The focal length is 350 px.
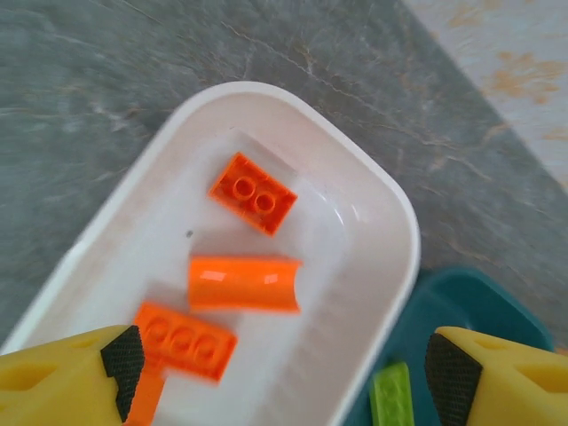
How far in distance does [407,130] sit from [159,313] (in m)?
0.231

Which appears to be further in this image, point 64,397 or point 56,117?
point 56,117

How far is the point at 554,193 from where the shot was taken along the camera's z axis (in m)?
0.353

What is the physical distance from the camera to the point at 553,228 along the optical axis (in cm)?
35.4

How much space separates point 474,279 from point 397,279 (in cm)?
6.0

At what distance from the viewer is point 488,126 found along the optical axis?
0.317m

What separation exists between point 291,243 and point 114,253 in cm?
11.4

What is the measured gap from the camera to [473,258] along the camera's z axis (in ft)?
1.034

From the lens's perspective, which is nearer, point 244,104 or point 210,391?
point 244,104

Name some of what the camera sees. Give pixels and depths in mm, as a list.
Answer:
- white bin (390, 190): 205 mm

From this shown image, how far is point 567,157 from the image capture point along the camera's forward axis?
0.325 metres

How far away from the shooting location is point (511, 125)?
1.071ft

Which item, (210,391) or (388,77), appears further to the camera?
(388,77)

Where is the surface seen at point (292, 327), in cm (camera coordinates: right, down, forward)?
(0.9, 8.1, 24.8)

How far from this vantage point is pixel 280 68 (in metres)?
0.244

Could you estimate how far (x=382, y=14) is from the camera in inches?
10.76

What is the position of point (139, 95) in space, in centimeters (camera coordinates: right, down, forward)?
(-8.6, -7.2, 21.2)

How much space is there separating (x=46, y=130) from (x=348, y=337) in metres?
0.216
